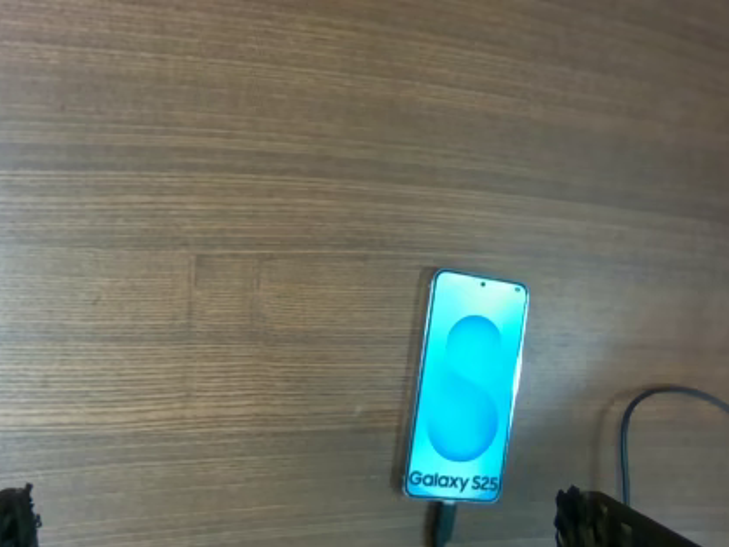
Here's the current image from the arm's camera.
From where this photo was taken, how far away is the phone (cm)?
36.5 cm
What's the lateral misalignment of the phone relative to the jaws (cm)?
right: 10.4 cm
